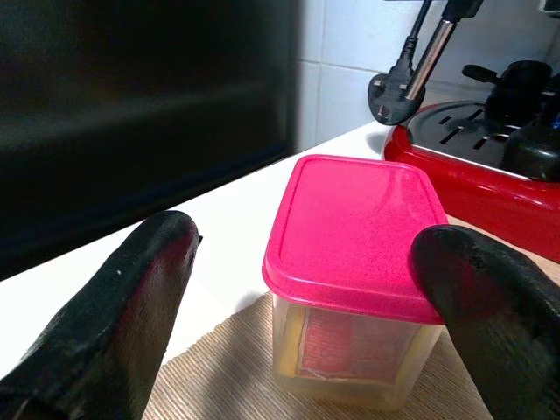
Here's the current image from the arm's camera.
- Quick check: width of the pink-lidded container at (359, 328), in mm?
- Roughly 47 millimeters.
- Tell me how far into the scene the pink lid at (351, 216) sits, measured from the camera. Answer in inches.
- 5.3 inches or so.
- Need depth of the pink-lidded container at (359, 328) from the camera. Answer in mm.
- It's roughly 110 millimeters from the lens.
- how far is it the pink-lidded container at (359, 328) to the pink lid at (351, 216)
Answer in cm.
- Close to 4.2 centimeters.
